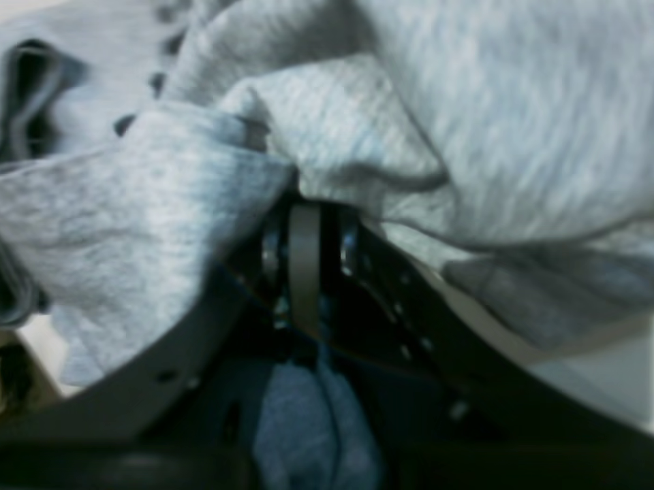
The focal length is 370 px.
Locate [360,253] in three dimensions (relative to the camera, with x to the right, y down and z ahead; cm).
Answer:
(0.8, 0.2, 8.9)

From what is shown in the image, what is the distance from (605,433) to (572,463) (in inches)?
0.60

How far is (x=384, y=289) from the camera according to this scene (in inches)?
3.08

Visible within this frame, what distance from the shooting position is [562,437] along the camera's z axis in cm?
4.6

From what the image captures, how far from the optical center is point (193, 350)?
6.4cm

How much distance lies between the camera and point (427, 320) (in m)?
0.070

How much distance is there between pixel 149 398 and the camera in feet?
0.176

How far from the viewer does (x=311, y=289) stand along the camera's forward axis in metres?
0.092

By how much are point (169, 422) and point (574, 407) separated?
5.6cm

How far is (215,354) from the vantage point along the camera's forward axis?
6.3 centimetres

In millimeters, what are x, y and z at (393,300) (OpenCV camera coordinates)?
(13, 11, 75)

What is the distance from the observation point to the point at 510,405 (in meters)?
0.051

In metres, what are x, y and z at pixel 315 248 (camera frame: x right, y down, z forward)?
(-0.003, 0.001, 0.092)

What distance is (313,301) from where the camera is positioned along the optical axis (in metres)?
0.093
